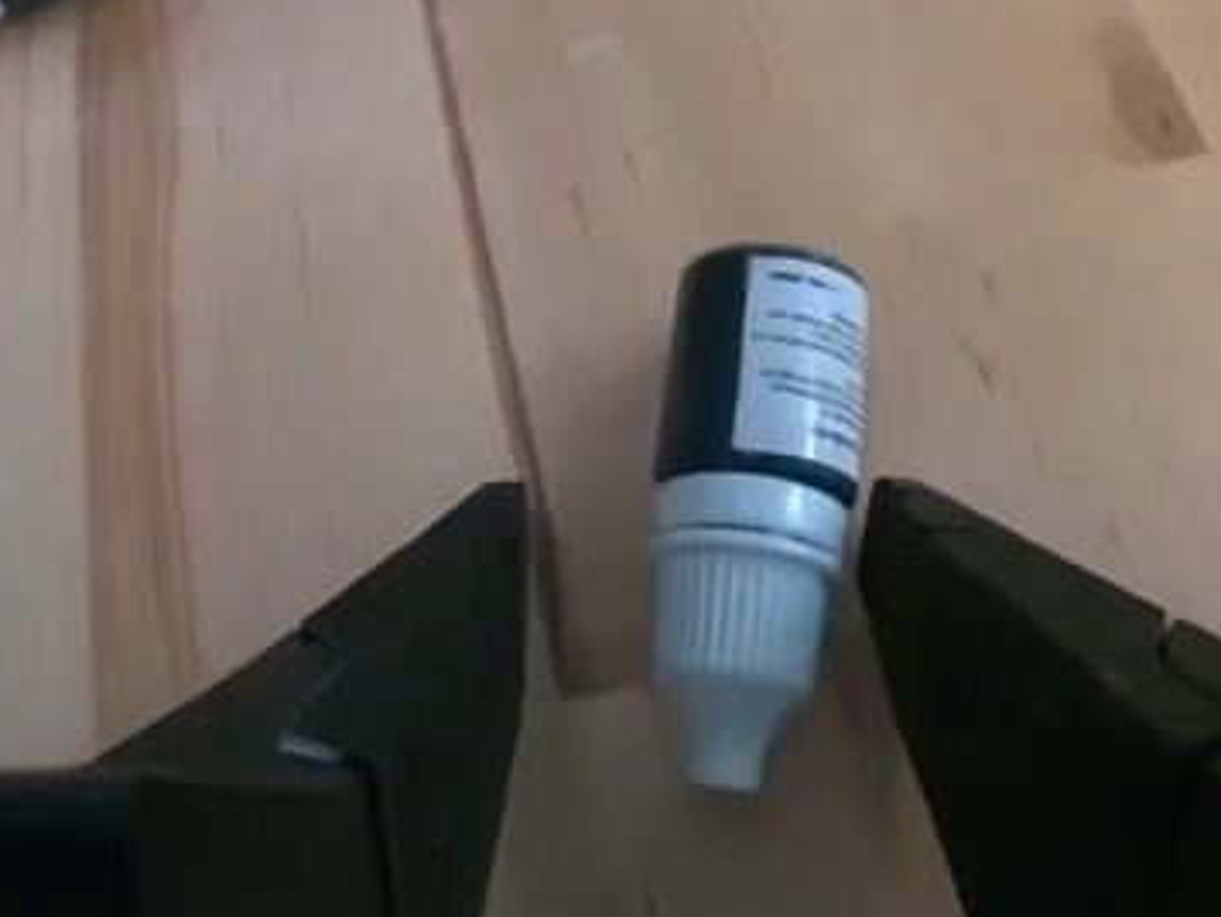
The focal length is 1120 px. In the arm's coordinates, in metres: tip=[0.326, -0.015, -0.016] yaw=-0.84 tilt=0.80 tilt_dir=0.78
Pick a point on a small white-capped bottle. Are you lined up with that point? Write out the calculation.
Small white-capped bottle: at (764, 405)
Going straight down, the gripper lands at: (721, 540)
Error right in the image: about 0.003 m
Error up in the image: about 0.008 m
Image right, in the arm's axes = (cos(yaw), sin(yaw)) = (cos(-0.84), sin(-0.84)) = (0.667, -0.745)
Image up, in the arm's axes = (-sin(yaw), cos(yaw)) = (0.745, 0.667)
Move = error right * image right + error up * image up = 0.003 * (0.667, -0.745) + 0.008 * (0.745, 0.667) = (0.008, 0.003) m
Goal = tip + move = (0.326, -0.015) + (0.008, 0.003) = (0.334, -0.012) m
Distance to move = sqrt(0.008^2 + 0.003^2) = 0.009 m
Lined up (within 0.02 m)? 0.009 < 0.02, so yes
